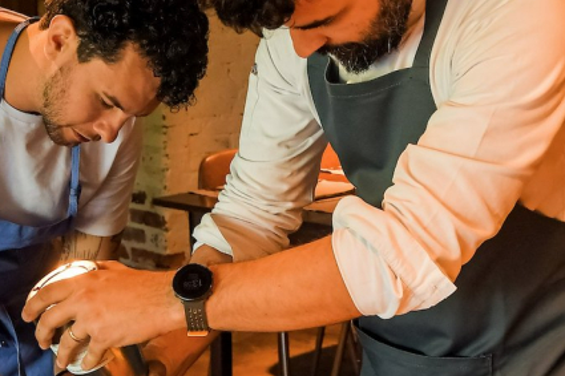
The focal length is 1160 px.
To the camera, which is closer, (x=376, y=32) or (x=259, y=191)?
(x=376, y=32)

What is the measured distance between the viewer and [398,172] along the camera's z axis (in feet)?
4.66

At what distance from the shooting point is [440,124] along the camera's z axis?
4.68 feet

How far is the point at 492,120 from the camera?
1.40 meters

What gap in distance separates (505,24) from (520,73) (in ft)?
0.26

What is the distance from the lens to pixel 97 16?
1.82 m

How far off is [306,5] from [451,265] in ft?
1.21

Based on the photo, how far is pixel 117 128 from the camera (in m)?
1.93

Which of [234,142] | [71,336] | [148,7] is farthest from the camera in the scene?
[234,142]

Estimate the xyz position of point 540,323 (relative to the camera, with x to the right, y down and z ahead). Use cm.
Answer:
(38, 20, 170)

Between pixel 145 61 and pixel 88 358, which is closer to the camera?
pixel 88 358

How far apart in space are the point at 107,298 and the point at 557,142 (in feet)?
2.14

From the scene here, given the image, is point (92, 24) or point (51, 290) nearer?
point (51, 290)

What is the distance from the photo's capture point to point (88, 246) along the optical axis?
2222 millimetres

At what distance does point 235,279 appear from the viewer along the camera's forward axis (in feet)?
4.86

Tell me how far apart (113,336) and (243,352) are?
3.63 m

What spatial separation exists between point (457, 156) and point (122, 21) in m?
0.66

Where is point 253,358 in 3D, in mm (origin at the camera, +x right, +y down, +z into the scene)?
(-126, 736, 5012)

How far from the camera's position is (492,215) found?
140 cm

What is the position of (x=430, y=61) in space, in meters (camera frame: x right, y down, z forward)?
(0.20, -0.17, 1.61)

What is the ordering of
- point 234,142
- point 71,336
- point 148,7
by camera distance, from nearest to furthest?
point 71,336
point 148,7
point 234,142

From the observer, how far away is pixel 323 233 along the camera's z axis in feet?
11.8

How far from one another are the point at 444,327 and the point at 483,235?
357 mm
